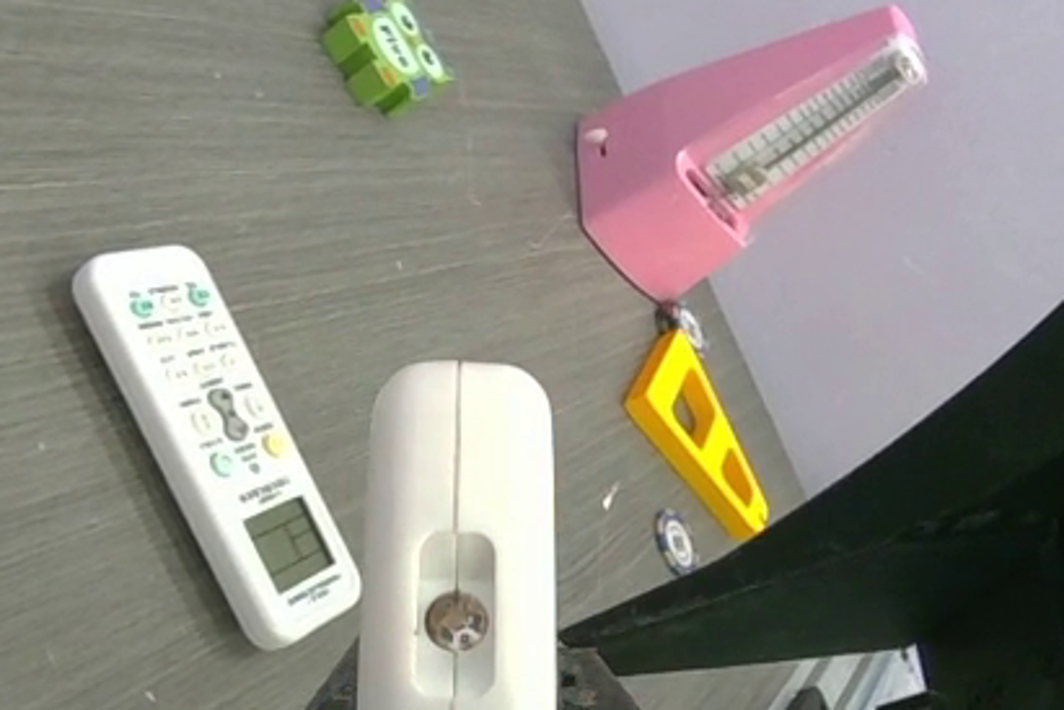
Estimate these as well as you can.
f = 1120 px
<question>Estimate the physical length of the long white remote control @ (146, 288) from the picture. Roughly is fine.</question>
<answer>About 13 cm</answer>
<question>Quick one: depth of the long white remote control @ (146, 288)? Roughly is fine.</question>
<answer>About 35 cm</answer>
